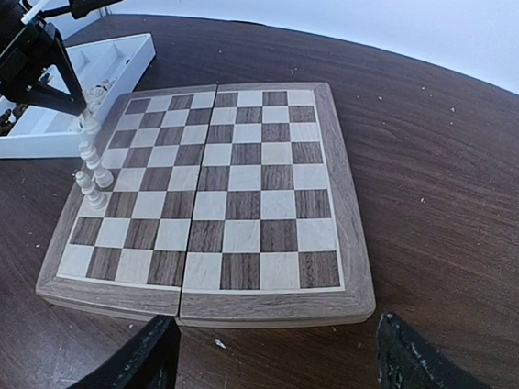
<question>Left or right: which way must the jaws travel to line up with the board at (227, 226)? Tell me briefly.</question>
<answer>Left, as far as I can tell.</answer>
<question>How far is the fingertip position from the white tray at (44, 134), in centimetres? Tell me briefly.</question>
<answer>Around 37.9 cm to the white tray at (44, 134).</answer>
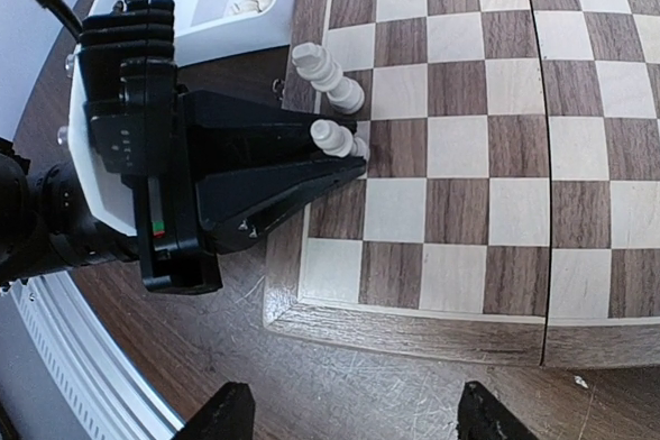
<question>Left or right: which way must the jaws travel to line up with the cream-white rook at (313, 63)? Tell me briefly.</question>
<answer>Left, as far as I can tell.</answer>
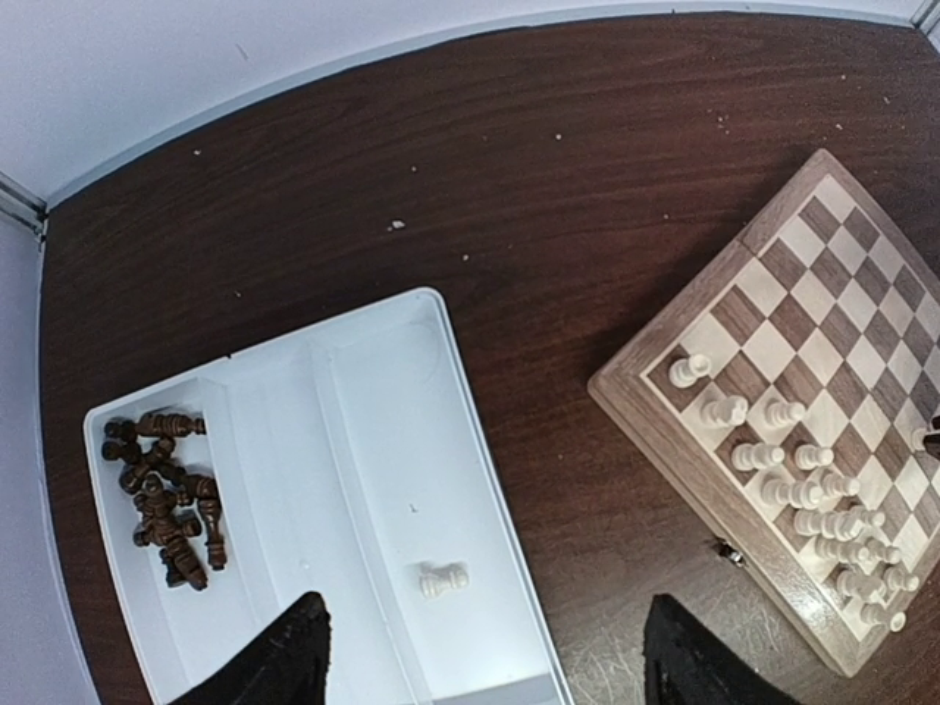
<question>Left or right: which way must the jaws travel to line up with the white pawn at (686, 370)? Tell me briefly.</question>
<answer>Right, as far as I can tell.</answer>
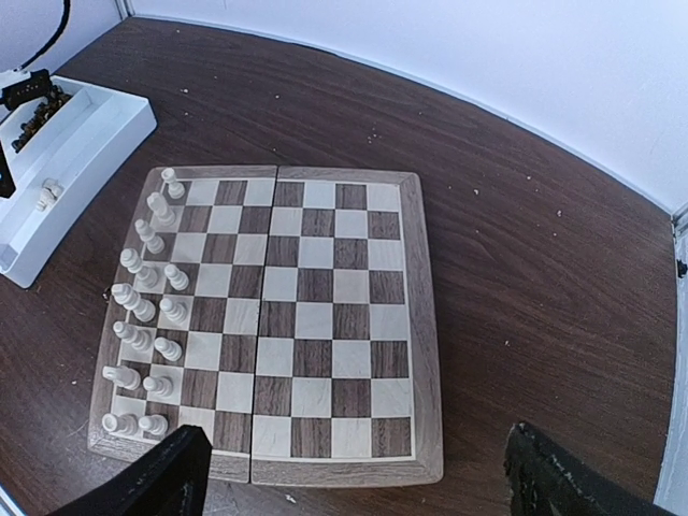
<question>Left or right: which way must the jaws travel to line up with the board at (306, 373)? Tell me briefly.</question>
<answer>Left, as far as I can tell.</answer>
